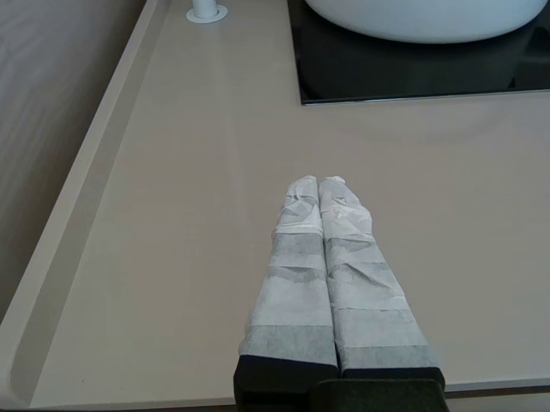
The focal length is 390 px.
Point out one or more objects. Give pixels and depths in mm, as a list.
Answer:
- beige counter [190, 232]: 298 mm
- raised lip [78, 203]: 297 mm

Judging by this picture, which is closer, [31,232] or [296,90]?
[31,232]

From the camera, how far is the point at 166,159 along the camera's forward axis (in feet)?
1.158

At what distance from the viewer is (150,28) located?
1.591 feet

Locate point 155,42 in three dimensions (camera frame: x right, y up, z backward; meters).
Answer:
(-0.150, 0.206, -0.491)

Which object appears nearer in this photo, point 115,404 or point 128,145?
point 115,404

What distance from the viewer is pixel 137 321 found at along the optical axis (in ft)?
0.834

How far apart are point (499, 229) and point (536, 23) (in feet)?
1.120

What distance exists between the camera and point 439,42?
440 millimetres

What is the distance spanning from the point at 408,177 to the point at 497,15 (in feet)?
0.826

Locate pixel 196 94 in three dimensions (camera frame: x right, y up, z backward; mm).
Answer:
(-83, 118, -415)

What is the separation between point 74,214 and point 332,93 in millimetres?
267

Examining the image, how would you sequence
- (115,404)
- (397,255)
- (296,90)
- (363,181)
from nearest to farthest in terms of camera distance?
1. (115,404)
2. (397,255)
3. (363,181)
4. (296,90)

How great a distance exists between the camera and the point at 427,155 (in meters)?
0.338

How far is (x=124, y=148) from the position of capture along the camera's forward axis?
365mm

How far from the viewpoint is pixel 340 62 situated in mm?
440

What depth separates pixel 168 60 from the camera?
0.465m

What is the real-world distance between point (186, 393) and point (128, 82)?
31.2 cm
